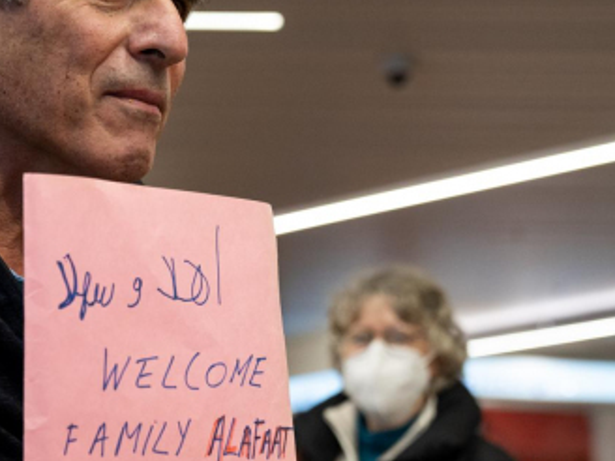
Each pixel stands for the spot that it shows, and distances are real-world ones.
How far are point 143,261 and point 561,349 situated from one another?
14.6 metres

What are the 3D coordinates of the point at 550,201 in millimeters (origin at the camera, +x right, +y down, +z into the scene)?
(1807, -214, 9439)

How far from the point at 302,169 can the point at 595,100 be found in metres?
2.23

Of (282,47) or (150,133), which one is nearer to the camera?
(150,133)

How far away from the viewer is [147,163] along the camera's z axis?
1.15m

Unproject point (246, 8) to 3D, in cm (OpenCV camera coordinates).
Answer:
(-30, -108, 594)

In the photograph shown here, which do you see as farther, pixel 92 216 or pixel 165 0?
pixel 165 0

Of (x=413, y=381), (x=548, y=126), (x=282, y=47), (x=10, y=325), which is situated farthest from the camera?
(x=548, y=126)

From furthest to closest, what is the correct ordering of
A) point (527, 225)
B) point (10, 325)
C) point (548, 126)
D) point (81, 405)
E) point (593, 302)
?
1. point (593, 302)
2. point (527, 225)
3. point (548, 126)
4. point (10, 325)
5. point (81, 405)

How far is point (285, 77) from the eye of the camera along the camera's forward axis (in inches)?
271

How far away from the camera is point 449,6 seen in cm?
603

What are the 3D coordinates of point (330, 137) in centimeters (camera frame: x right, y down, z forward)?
(14, -60, 797)

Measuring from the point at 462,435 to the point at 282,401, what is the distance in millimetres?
1580

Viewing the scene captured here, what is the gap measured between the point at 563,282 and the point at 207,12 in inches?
292

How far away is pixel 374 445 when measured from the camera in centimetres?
271

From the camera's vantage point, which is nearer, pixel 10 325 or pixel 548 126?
pixel 10 325

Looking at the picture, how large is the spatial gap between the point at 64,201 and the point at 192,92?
618 centimetres

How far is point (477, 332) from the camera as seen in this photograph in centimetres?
1457

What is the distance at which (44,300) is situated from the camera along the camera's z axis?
891mm

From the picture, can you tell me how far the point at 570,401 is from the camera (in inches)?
593

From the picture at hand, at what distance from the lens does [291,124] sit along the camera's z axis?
7.72m

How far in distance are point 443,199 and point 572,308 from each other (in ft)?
16.1

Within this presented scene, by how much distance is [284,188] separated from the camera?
9.16 m
